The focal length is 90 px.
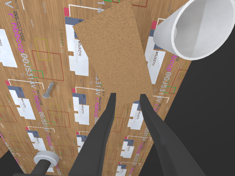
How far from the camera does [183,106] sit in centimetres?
138.5

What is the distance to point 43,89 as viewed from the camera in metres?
0.25

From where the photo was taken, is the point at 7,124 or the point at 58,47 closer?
the point at 58,47

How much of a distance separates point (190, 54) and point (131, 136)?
30.1cm

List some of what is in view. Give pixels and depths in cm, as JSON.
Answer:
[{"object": "bolt", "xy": [47, 93], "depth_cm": 24.7}, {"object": "cup", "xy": [196, 28], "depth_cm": 14.6}, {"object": "box", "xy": [116, 52], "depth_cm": 18.0}]

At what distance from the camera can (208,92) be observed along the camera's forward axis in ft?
4.21

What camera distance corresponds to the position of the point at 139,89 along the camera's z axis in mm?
215

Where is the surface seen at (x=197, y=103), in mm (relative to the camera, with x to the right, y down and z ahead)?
(1157, 222, 1361)

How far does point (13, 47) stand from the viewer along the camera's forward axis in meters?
0.21

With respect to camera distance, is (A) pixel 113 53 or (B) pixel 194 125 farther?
(B) pixel 194 125

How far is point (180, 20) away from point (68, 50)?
0.23 metres

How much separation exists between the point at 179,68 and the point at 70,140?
42.1 centimetres

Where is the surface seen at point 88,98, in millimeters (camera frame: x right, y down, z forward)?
(-82, 29, 264)

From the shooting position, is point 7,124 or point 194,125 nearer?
point 7,124

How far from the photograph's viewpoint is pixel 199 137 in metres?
1.69

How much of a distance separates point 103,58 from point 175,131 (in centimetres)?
194.4

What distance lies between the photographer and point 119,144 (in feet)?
1.16

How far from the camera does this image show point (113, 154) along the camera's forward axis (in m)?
0.38
